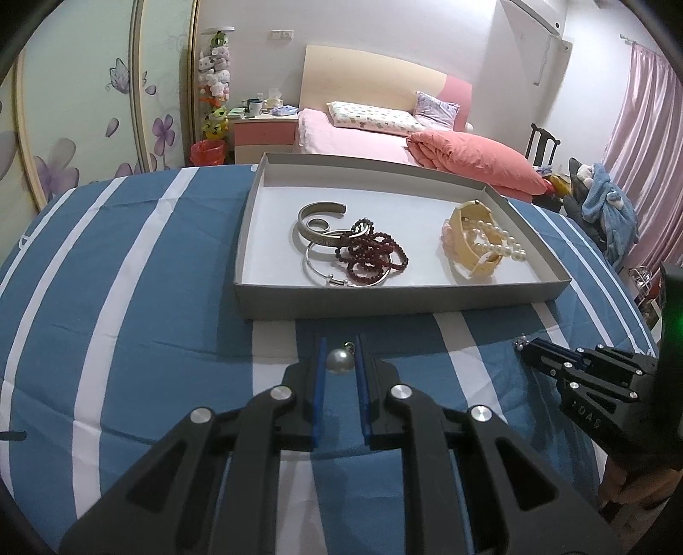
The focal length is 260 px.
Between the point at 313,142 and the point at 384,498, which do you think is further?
the point at 313,142

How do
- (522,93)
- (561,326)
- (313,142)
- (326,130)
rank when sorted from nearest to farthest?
1. (561,326)
2. (313,142)
3. (326,130)
4. (522,93)

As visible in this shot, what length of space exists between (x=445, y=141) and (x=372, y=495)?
132.3cm

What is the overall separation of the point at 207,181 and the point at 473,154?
1165 mm

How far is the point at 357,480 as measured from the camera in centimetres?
10.7

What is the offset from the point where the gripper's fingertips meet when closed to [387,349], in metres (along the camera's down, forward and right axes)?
(0.011, 0.036, 0.031)

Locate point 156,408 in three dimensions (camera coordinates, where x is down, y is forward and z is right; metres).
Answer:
(0.076, 0.111, -0.107)

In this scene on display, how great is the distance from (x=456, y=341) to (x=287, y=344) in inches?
4.75

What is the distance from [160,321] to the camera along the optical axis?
149 mm

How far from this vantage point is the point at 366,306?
0.549ft

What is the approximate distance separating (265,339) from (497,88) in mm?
2917

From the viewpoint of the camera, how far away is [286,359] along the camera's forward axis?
151 millimetres

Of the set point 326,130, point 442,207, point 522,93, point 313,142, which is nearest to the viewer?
point 442,207

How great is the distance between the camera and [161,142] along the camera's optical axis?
1.18m

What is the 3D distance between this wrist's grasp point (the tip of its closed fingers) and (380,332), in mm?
52

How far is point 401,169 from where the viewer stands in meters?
0.32

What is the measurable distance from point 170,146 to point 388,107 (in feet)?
5.50

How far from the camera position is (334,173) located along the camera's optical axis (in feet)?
0.99

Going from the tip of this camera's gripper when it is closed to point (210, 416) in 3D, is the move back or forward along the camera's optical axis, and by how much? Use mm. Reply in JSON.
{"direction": "back", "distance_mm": 69}

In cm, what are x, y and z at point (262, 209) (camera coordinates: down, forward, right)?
(-6.9, 25.0, -7.8)

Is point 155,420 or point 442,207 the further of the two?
point 442,207

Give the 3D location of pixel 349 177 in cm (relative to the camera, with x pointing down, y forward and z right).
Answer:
(-12.4, 30.7, 1.1)

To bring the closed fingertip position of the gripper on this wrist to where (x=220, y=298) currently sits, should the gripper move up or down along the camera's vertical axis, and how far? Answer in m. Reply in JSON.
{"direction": "up", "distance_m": 0.021}

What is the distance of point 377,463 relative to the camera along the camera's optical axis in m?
0.12

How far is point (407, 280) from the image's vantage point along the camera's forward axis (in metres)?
0.21

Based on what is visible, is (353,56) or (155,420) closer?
(155,420)

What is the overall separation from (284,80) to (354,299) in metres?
2.13
